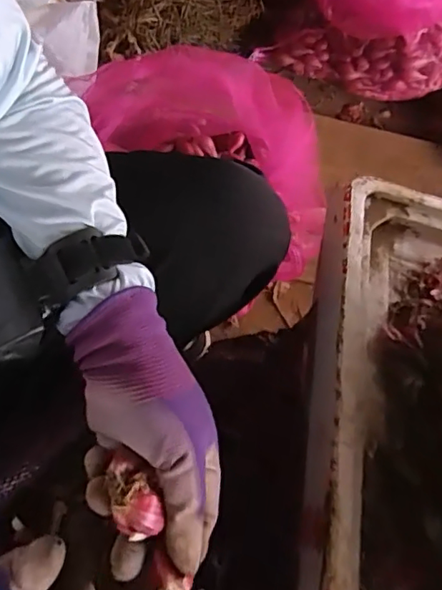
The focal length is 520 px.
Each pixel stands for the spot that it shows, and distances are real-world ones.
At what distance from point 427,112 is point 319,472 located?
34.32 inches

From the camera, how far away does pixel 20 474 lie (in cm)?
45.3

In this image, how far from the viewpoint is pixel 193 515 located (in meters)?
0.31

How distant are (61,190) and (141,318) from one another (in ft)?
0.31

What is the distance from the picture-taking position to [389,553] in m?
0.44

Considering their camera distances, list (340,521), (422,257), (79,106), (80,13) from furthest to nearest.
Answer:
1. (80,13)
2. (422,257)
3. (340,521)
4. (79,106)

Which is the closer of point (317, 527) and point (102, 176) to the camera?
point (102, 176)

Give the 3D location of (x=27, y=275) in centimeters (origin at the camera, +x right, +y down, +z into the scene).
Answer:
(-12.2, -1.3, 32.2)

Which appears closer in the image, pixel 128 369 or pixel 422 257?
pixel 128 369

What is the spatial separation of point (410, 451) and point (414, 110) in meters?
0.81

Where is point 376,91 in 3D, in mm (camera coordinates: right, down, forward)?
(307, -410, 1044)

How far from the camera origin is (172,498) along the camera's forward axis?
312 millimetres

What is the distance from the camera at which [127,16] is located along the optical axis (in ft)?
3.02

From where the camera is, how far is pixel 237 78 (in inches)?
26.12

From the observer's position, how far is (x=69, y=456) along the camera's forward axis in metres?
0.51

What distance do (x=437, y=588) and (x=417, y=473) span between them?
0.223 ft

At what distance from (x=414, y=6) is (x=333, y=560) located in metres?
0.82

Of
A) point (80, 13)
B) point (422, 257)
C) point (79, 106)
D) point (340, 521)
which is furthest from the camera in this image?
point (80, 13)

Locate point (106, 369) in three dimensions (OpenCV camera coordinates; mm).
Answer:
(-68, 40, 313)

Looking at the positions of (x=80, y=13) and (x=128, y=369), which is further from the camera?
(x=80, y=13)

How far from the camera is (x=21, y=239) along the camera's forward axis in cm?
33.3

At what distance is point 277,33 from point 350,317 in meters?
0.80

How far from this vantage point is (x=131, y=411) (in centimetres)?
30.8
